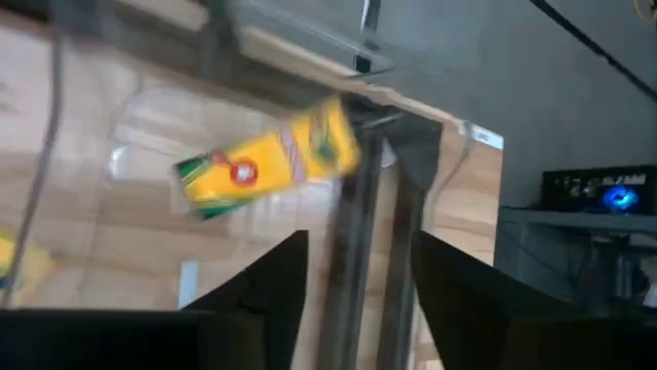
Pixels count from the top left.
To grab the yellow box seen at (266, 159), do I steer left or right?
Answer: left
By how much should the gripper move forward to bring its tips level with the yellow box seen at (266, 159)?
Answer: 3.7 inches
